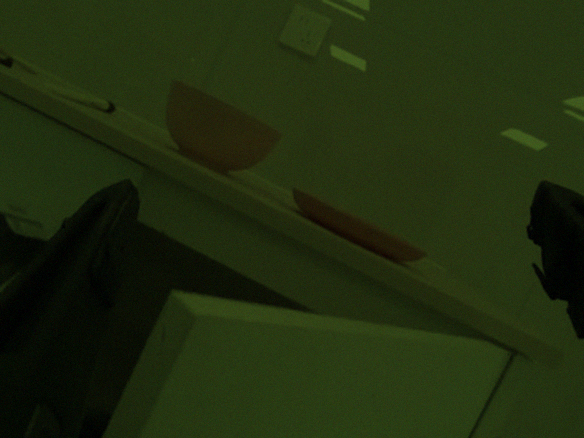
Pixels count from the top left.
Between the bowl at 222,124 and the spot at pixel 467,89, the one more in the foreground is the bowl at 222,124.
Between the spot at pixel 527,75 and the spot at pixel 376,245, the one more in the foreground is the spot at pixel 376,245.
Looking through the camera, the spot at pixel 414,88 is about 41.2 inches away.
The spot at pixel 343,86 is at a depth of 42.0 inches.
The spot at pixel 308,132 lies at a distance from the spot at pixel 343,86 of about 4.7 inches.
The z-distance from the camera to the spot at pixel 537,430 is 40.8 inches.
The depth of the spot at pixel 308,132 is 42.5 inches.
